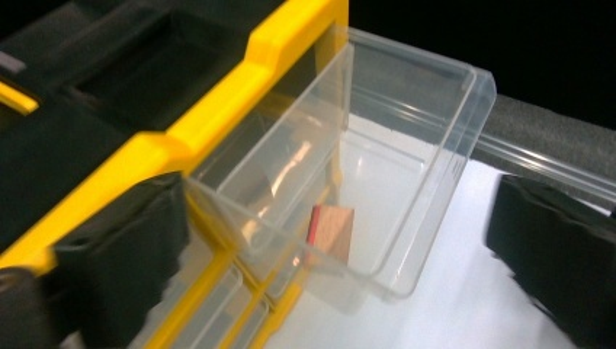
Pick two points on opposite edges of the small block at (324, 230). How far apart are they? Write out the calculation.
Actual size: about 2.4 cm
Opposite edges: (309, 229), (350, 234)
Apparent size = sqrt((350 - 309)^2 + (234 - 229)^2) = 41 px
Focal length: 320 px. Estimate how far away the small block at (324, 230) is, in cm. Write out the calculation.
Distance from the camera = focal length * actual size / apparent size = 320 * 2.4 / 41 = 18.7 cm
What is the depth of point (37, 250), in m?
0.10
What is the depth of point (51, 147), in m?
0.12
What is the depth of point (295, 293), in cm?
36.1
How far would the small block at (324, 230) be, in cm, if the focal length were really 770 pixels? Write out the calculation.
Distance from the camera = focal length * actual size / apparent size = 770 * 2.4 / 41 = 45.1 cm
